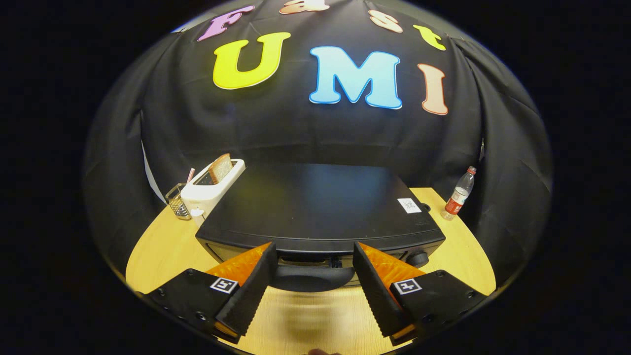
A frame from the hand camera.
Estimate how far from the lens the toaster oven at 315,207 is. 20.7 cm
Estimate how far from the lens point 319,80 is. 43.9 cm
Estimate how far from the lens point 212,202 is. 25.6 cm
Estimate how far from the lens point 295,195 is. 23.0 cm
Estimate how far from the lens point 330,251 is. 14.4 cm
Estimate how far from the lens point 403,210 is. 20.2 cm
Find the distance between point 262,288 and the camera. 8.3 cm
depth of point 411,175 64.6 cm
